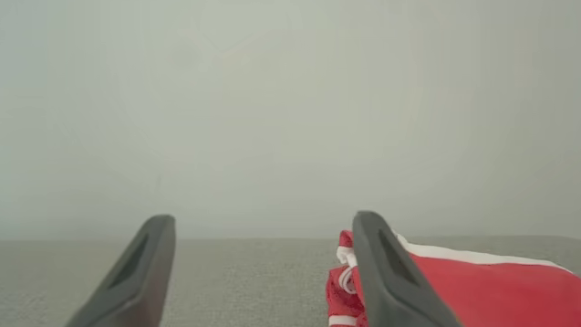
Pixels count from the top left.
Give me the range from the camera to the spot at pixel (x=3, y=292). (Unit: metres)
0.339m.
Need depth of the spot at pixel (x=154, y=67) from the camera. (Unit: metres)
0.502m.
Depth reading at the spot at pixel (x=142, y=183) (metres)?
0.548m.
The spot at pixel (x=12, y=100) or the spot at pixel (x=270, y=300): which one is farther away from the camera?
The spot at pixel (x=12, y=100).
